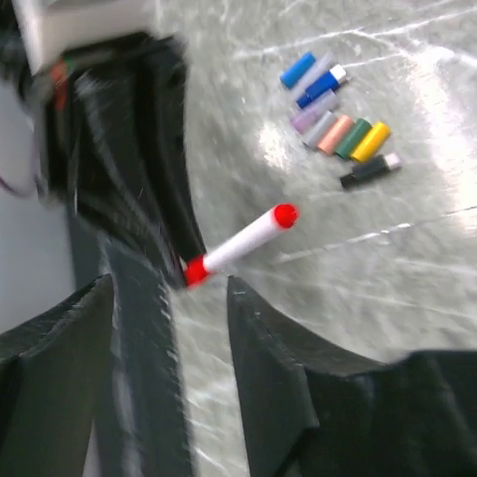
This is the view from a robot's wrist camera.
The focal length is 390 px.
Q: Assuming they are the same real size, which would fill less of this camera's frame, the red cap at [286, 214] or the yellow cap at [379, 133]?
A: The yellow cap
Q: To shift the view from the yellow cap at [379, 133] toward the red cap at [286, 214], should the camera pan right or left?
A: Left
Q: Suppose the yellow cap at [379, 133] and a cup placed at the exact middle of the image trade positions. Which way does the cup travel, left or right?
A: Right
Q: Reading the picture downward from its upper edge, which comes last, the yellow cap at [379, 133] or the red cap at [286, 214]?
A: The red cap
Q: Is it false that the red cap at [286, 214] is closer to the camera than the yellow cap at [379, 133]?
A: No
